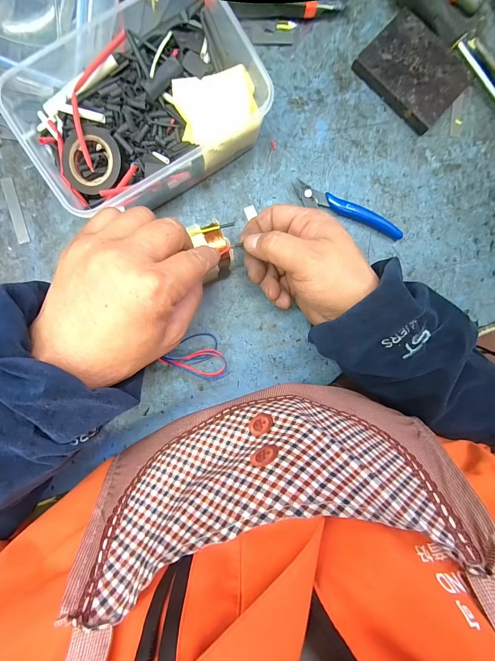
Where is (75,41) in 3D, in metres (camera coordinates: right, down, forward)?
(-0.156, -0.261, 0.271)

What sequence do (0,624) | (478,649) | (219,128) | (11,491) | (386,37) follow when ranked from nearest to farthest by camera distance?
(478,649)
(0,624)
(11,491)
(219,128)
(386,37)

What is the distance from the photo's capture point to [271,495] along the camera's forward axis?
0.148 m

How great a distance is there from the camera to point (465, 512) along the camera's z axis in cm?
16.7

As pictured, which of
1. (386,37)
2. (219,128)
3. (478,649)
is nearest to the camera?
(478,649)

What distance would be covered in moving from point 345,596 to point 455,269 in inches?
13.08

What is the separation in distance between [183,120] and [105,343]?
0.217m

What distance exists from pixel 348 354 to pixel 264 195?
0.188 m

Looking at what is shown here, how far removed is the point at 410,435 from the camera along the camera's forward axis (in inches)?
8.95

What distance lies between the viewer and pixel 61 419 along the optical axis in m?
0.183

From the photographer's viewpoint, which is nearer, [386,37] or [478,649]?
[478,649]

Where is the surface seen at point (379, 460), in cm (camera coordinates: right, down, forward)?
(8.3, 8.2, 19.2)

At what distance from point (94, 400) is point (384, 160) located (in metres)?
0.361

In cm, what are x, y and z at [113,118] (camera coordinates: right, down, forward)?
(-12.0, -18.9, 26.9)

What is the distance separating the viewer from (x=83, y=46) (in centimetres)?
27.5

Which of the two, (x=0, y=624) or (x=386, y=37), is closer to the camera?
(x=0, y=624)

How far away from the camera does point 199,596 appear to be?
145 mm

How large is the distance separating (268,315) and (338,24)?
32.0 cm

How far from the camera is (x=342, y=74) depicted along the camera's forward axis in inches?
12.72

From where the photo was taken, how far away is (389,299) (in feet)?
0.737

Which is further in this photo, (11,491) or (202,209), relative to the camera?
(202,209)

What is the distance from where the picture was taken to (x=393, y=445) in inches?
8.35

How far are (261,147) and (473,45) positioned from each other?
259mm
